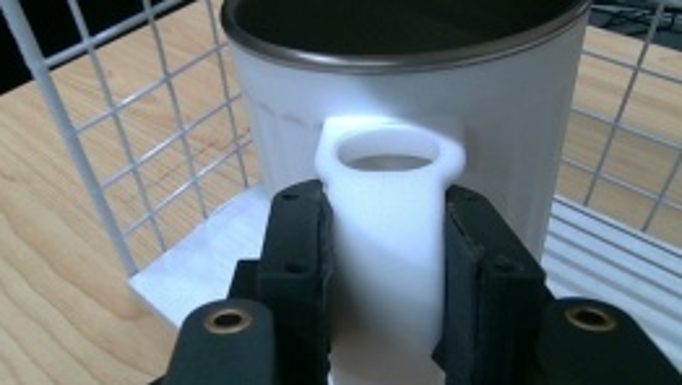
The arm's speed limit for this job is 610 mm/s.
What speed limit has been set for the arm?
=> The arm's speed limit is 610 mm/s.
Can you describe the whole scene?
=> Two black gripper jaws close around a white piece with an oval opening at its top, right in front of a large white cylindrical container with a metallic rim and a dark interior. The container stands in a light-coloured wire rack with grid sides. Underneath is a surface with a light wood grain.
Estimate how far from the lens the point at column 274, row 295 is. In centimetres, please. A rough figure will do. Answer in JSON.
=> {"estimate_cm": 7}
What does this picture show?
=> A black two-fingered gripper holds a white plastic-looking piece with an oval hole in front of a white cylindrical container with a metallic rim.
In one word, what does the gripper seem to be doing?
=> Grasping
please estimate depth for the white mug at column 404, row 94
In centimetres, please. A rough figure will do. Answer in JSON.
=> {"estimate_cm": 10}
